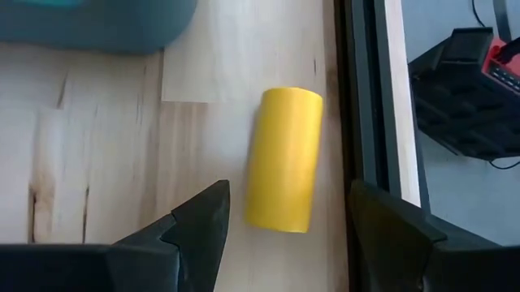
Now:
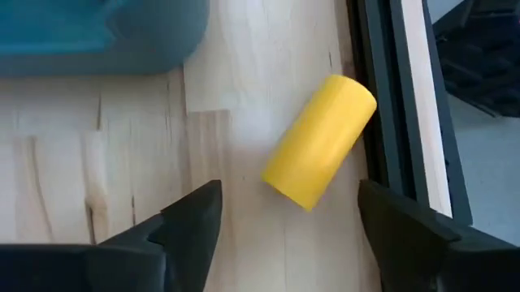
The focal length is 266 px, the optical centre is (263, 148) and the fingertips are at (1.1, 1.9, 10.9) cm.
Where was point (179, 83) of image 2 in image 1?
[158, 69]
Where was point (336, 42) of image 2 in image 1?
[322, 49]
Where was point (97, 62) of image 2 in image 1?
[65, 24]
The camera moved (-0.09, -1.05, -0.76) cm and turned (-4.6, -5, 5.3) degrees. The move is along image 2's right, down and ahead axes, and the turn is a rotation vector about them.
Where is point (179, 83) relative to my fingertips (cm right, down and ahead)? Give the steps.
Same point in image 1: (158, 69)
Lens distortion: small
Without the rotation = (158, 69) rotated by (4.6, 5, -5.3) degrees = (174, 57)
Disparity in y = 57 - 83 = -26 px
Pixels from centre = 57 - 148 = -91 px
Depth = (focal length × move down - pixels from centre × move ahead) / disparity = (266 × (-1.05) - (-91) × (-0.76)) / (-26) = (-279.3 - 69.16) / (-26) = -348.46 / (-26) = 13.4 cm
Right of the camera = (x - centre x) × depth / focal length = (179 - 263) × 13.4 / 266 = -4.2 cm
Down from the camera = (y - centre y) × depth / focal length = (83 - 148) × 13.4 / 266 = -3.3 cm
From the fingertips = (right, down, depth) - fingertips = (-4.2, -3.3, 13.4) - (1.1, 1.9, 10.9) = (-5.3, -5.2, 2.5) cm
Between the fingers? no
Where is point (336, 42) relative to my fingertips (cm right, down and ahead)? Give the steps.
Same point in image 1: (322, 49)
Lens distortion: small
Without the rotation = (322, 49) rotated by (4.6, 5, -5.3) degrees = (338, 15)
Disparity in y = 15 - 42 = -27 px
Pixels from centre = 15 - 148 = -133 px
Depth = (focal length × move down - pixels from centre × move ahead) / disparity = (266 × (-1.05) - (-133) × (-0.76)) / (-27) = (-279.3 - 101.08) / (-27) = -380.38 / (-27) = 14.1 cm
Right of the camera = (x - centre x) × depth / focal length = (336 - 263) × 14.1 / 266 = 3.9 cm
Down from the camera = (y - centre y) × depth / focal length = (42 - 148) × 14.1 / 266 = -5.6 cm
From the fingertips = (right, down, depth) - fingertips = (3.9, -5.6, 14.1) - (1.1, 1.9, 10.9) = (2.8, -7.5, 3.2) cm
Between the fingers? no
